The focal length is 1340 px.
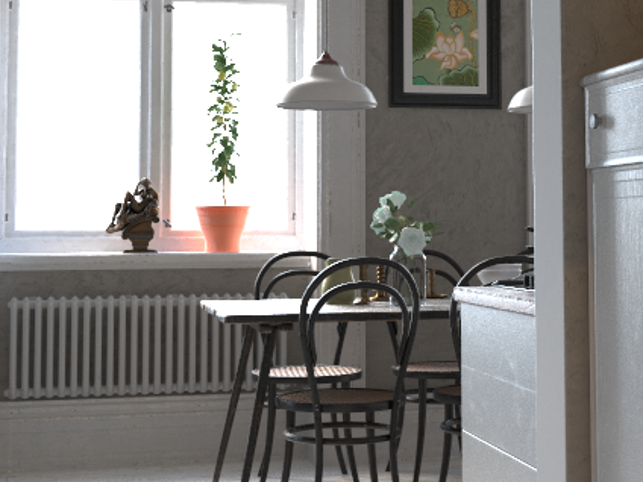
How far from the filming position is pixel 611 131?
2.37 m

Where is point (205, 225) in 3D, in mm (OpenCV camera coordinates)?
(-505, -74, 5978)

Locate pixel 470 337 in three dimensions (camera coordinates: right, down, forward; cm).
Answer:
(37, 24, 335)

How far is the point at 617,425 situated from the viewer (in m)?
2.38

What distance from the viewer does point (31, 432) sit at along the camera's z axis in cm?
587

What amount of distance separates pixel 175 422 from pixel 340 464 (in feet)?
2.63

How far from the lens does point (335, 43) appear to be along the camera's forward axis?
5838mm

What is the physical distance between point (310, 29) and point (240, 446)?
6.13 ft

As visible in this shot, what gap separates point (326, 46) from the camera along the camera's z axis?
5.84 meters

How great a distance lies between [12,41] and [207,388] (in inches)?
69.0

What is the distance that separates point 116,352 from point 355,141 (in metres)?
1.37

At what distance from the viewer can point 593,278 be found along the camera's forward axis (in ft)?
8.16

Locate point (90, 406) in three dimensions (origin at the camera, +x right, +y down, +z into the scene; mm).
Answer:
(-972, 696, 5884)

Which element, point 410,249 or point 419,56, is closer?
point 410,249

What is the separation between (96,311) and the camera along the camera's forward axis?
582 cm

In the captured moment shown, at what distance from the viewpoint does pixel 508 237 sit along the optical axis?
6003 mm

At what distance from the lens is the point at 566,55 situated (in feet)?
8.24

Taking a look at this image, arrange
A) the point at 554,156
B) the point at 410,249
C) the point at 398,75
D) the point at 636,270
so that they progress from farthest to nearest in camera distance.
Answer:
the point at 398,75
the point at 410,249
the point at 554,156
the point at 636,270

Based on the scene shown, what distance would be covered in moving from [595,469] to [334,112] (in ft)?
11.5

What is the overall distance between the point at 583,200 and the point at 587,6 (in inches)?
14.7

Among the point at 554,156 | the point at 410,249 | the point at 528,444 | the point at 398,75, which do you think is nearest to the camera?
the point at 554,156

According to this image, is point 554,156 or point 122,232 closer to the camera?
point 554,156

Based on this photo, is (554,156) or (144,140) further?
(144,140)
